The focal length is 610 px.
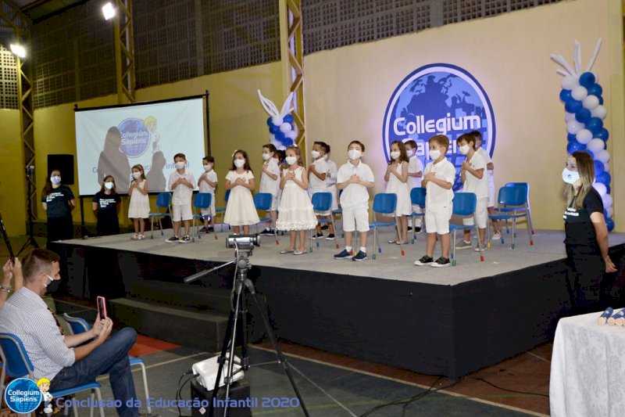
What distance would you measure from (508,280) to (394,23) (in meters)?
6.57

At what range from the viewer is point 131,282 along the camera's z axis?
7836 mm

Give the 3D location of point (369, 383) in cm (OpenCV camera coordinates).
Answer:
(44, 133, 462)

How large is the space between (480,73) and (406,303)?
18.5 ft

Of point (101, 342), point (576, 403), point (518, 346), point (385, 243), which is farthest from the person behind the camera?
point (385, 243)

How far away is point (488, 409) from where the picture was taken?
3.96 m

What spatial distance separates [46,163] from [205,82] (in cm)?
669

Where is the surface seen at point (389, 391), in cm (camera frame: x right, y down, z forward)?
(56, 133, 441)

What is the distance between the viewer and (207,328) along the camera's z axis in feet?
18.7

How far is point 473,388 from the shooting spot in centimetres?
440

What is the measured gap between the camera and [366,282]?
16.5ft

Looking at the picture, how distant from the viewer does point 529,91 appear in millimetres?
8781

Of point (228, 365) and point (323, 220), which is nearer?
point (228, 365)

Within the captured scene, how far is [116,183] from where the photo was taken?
1334cm

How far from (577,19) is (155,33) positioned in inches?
393

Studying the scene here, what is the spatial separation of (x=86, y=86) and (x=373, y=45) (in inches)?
367

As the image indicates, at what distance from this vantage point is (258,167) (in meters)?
12.8

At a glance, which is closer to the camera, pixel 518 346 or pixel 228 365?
pixel 228 365

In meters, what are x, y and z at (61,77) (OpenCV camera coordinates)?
(-7.16, -3.74, 17.31)

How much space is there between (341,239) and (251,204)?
1430mm

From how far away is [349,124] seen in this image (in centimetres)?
1112

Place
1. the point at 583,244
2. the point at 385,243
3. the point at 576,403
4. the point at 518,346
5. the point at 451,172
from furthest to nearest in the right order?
the point at 385,243 → the point at 451,172 → the point at 518,346 → the point at 583,244 → the point at 576,403

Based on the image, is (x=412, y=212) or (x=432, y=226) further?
(x=412, y=212)
